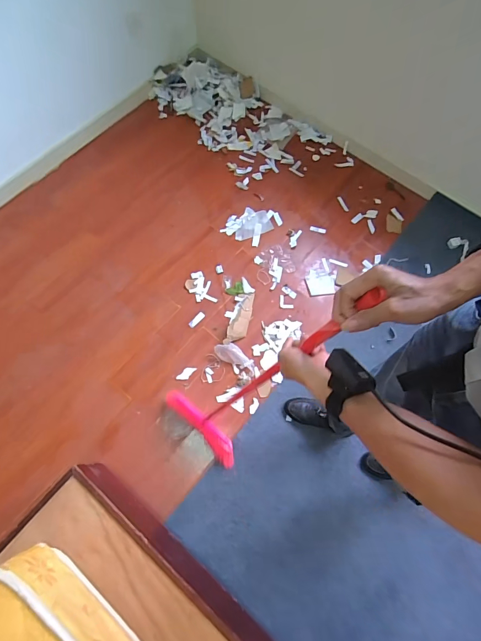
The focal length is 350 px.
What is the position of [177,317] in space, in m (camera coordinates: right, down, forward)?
(-0.271, -0.013, 1.506)

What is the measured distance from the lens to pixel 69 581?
89.1cm

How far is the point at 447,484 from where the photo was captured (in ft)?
1.106

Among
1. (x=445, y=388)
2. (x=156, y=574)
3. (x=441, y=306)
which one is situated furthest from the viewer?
(x=156, y=574)

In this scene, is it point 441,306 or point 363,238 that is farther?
point 363,238

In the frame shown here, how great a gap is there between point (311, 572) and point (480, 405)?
1.090m

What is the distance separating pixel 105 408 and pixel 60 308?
1.619 ft

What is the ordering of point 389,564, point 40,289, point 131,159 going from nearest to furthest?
point 389,564 → point 40,289 → point 131,159

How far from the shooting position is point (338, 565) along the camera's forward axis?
3.875ft

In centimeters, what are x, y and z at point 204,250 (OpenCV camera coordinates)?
(-16.4, -32.2, 160.7)

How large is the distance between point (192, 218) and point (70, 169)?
0.657m

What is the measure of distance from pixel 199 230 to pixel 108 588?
1.356m

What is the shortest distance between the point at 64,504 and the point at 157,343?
0.649 meters

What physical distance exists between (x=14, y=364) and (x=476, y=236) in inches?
81.82

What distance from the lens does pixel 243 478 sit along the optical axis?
4.132 feet

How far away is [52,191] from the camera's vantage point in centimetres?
168.5

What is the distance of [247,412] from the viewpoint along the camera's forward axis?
1361 millimetres

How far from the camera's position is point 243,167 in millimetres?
1820

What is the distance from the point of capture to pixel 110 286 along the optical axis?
160.6 centimetres

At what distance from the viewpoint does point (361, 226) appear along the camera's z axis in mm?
1685

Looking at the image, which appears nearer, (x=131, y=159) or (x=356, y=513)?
(x=356, y=513)

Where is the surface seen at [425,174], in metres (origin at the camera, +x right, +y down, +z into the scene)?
(0.865, -0.687, 1.633)

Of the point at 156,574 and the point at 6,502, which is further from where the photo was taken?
the point at 6,502
